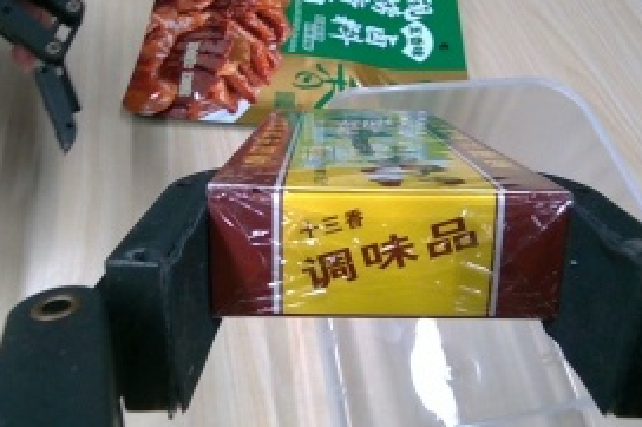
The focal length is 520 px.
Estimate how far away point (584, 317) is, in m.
0.08
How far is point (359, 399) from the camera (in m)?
0.25
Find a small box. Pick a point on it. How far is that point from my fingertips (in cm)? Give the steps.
Where the fingertips would meet: at (366, 197), depth ≈ 11.2 cm
Small box: at (383, 220), depth ≈ 8.0 cm
Forward = object depth - fingertip depth = 8.0 - 11.2 = -3.2 cm
Right of the fingertips ≈ 0.0 cm
Down from the fingertips ≈ 0.2 cm
Total distance = √(forward² + right² + down²) = √((-3.2)² + 0.0² + 0.2²) = 3.2 cm
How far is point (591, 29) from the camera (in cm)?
42.6
